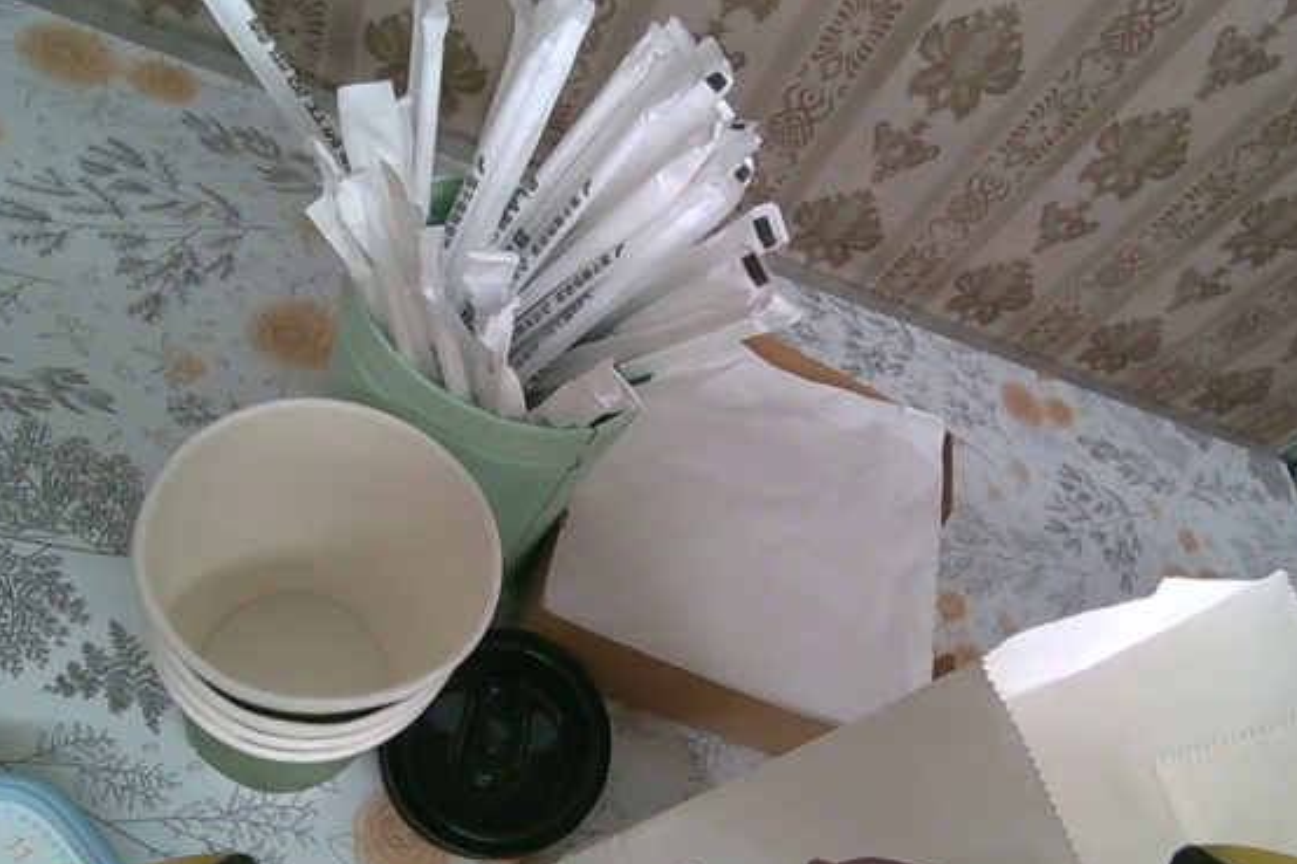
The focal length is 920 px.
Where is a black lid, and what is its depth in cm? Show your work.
Position in the image: (497, 769)
Edges: (429, 840), (585, 674)
Size in the image = √((585 − 429)² + (840 − 674)²) = 228 px
True size ≈ 8.8 cm
Depth = focal length × true size ÷ size in the image = 920 × 8.8 ÷ 228 = 35.5 cm
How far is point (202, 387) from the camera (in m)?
0.400
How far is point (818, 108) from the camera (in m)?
0.552
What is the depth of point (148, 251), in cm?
41.6
